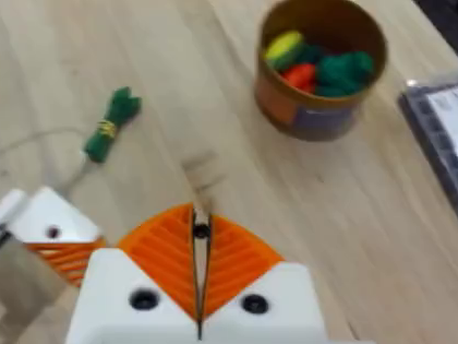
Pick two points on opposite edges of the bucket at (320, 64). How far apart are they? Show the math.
Physical size ≈ 13.0 cm
Edge pixels: (257, 69), (383, 69)
Apparent size = 383 − 257 = 126 px
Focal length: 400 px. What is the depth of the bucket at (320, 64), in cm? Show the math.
Distance from the camera = focal length × physical size / apparent size = 400 × 13.0 / 126 = 41.3 cm
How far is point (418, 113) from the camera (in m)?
0.48
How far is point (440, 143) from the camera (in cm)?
46.7
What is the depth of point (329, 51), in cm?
50.0
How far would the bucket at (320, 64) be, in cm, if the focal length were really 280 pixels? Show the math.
Distance from the camera = focal length × physical size / apparent size = 280 × 13.0 / 126 = 28.9 cm
